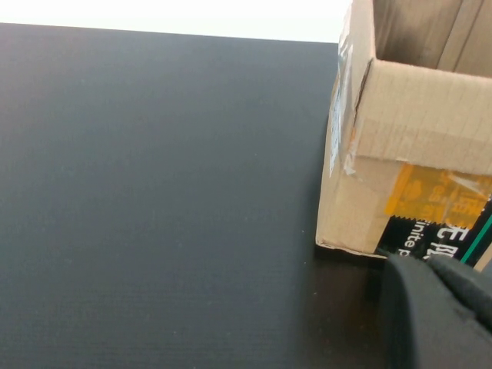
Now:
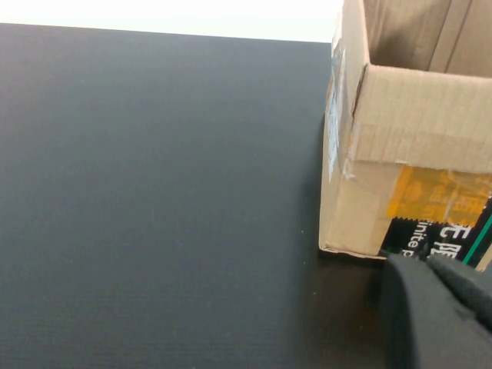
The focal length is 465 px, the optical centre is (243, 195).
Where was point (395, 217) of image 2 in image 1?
[393, 216]
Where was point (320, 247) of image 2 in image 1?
[317, 243]
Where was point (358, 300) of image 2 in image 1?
[352, 297]
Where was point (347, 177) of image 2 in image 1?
[348, 173]
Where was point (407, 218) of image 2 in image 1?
[404, 217]
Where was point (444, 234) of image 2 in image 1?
[441, 235]
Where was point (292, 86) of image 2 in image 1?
[298, 83]
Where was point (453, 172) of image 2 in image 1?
[453, 172]
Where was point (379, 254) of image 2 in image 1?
[375, 252]
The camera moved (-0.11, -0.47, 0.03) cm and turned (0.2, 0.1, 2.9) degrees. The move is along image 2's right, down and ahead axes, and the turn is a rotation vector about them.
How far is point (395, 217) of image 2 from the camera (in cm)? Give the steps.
In image 1: (393, 216)
Lens distortion: small
With the camera's turn undone = (393, 216) rotated by (-0.2, -0.1, -2.9) degrees = (393, 210)
Disparity in y = 210 - 217 = -7 px, too small to triangulate
Estimated depth: about 28.3 cm
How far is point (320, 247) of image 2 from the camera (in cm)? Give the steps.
In image 1: (317, 243)
Lens distortion: small
With the camera's turn undone = (317, 243) rotated by (-0.2, -0.1, -2.9) degrees = (319, 241)
Disparity in y = 241 - 247 = -6 px, too small to triangulate
Estimated depth: about 31.9 cm
